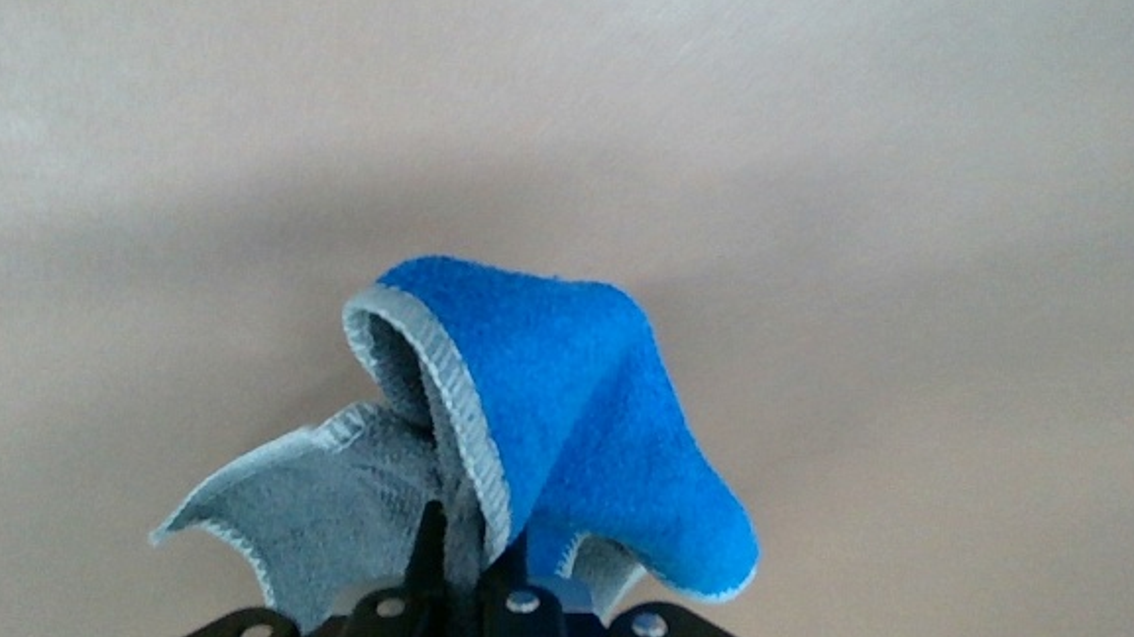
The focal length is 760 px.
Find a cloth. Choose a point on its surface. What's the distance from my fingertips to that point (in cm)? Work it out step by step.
Where the fingertips would meet: pixel (477, 539), depth ≈ 16.4 cm
Cloth: pixel (529, 415), depth ≈ 12.9 cm
Ahead = object depth - fingertip depth = 12.9 - 16.4 = -3.5 cm
Right of the fingertips ≈ 1.1 cm
Down from the fingertips ≈ -3.4 cm
Total distance = sqrt(ahead^2 + right^2 + down^2) = sqrt((-3.5)^2 + 1.1^2 + (-3.4)^2) = 5.0 cm
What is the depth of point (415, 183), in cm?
24.7
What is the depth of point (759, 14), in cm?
23.3
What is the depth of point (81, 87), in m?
0.241
